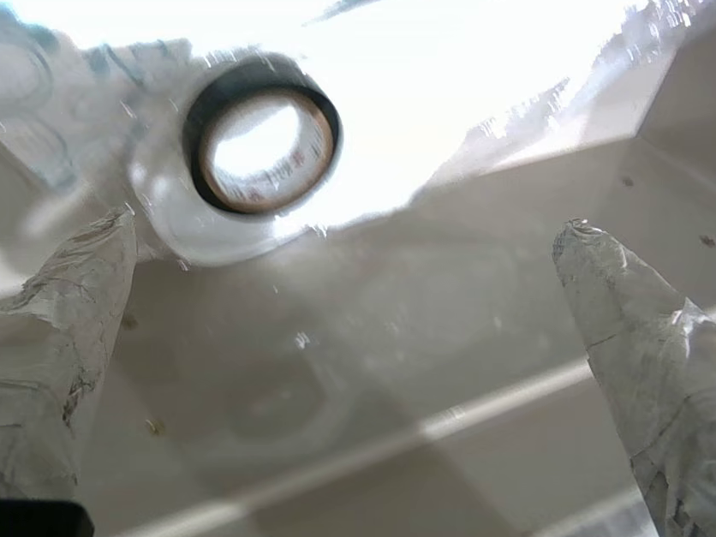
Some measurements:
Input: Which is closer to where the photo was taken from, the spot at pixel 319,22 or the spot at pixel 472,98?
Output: The spot at pixel 319,22
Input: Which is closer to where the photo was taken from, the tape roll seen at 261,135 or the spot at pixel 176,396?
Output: The tape roll seen at 261,135
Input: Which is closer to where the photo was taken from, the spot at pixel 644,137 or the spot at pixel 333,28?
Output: The spot at pixel 333,28
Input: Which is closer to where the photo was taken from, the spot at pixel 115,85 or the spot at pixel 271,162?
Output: The spot at pixel 115,85
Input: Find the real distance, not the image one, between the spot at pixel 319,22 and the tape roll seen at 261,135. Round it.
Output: 5 centimeters
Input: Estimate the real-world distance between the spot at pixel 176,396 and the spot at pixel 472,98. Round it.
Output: 21 centimeters
